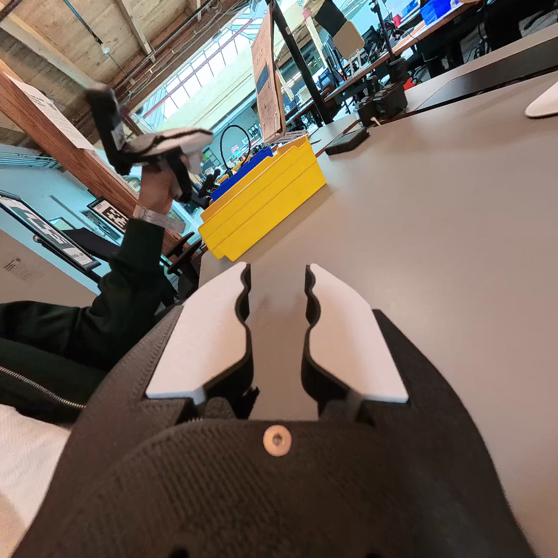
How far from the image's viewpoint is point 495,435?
10.6cm

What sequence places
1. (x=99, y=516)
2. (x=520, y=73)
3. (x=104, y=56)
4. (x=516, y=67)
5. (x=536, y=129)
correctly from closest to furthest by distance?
1. (x=99, y=516)
2. (x=536, y=129)
3. (x=520, y=73)
4. (x=516, y=67)
5. (x=104, y=56)

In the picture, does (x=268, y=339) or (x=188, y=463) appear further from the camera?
(x=268, y=339)

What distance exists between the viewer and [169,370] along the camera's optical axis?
0.225 ft

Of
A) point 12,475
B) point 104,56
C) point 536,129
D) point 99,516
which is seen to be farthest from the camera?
point 104,56

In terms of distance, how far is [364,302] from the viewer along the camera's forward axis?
98mm

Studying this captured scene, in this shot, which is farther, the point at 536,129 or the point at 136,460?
the point at 536,129

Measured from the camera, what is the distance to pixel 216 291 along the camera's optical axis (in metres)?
0.103

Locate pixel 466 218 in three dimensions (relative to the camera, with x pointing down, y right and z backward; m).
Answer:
(-0.052, 0.163, -0.203)

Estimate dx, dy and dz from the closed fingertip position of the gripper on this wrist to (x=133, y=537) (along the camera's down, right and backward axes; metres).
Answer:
(0.049, -0.023, 0.107)

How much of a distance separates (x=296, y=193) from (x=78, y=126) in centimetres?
626.0

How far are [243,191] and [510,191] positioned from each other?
1.234 feet

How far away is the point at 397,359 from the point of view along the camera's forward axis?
0.243 ft

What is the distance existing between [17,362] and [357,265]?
40.2cm

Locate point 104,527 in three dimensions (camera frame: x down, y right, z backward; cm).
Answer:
(4.1, -2.9, -3.9)

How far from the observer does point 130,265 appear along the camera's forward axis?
0.404 meters

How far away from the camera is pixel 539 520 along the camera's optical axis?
0.085 metres

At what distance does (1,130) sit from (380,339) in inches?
239.52

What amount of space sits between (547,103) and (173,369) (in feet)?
1.332

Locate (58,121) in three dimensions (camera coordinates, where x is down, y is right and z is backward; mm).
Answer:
(-976, -1368, -1454)

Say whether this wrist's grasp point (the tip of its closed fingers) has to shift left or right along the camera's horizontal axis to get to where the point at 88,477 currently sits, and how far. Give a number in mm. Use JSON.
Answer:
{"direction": "left", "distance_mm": 38}

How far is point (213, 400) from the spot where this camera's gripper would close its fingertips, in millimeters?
94

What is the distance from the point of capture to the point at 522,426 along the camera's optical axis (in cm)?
10.2

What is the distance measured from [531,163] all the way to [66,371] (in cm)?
54.8

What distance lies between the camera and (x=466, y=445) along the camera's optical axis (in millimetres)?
54

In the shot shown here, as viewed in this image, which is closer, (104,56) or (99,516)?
(99,516)

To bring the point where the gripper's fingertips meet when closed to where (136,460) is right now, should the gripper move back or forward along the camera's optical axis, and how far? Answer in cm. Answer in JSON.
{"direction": "back", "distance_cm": 9.9}
